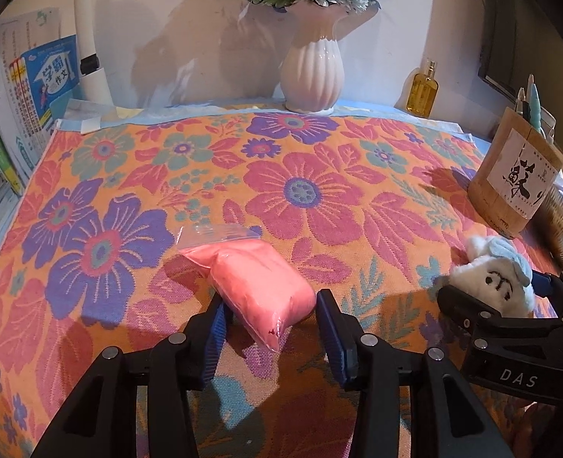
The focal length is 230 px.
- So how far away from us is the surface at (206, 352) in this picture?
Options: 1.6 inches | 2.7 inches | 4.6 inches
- 2.7 inches
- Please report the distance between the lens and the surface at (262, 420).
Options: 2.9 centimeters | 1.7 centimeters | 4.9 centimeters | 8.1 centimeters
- 8.1 centimeters
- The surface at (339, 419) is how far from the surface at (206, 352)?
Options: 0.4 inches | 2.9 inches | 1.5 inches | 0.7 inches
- 2.9 inches
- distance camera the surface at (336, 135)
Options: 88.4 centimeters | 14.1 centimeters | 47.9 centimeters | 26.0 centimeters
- 26.0 centimeters
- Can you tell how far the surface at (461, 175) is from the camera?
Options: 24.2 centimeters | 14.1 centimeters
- 24.2 centimeters
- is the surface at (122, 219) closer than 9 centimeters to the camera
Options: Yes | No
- No
